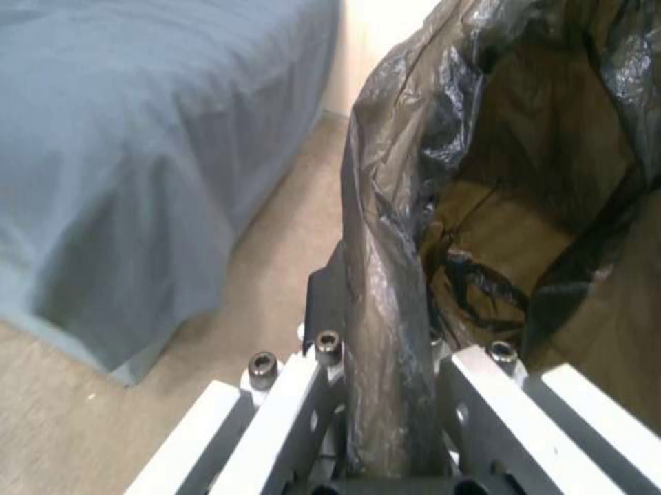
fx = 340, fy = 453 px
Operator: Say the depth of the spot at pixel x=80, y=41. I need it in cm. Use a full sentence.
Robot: Relative to the camera, the spot at pixel x=80, y=41 sits at a depth of 31.8cm.
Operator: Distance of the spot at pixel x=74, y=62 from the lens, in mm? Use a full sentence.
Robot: From where the picture was taken, the spot at pixel x=74, y=62 is about 290mm away.
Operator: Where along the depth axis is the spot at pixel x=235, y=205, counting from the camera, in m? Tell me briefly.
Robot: The depth of the spot at pixel x=235, y=205 is 0.425m.
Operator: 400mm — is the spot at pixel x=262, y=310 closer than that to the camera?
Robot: No
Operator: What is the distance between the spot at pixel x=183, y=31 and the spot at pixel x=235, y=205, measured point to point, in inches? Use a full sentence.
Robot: The real-world distance between the spot at pixel x=183, y=31 and the spot at pixel x=235, y=205 is approximately 6.1in.
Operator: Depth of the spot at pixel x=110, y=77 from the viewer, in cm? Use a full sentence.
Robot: From the viewpoint of this photo, the spot at pixel x=110, y=77 is 28.5cm away.
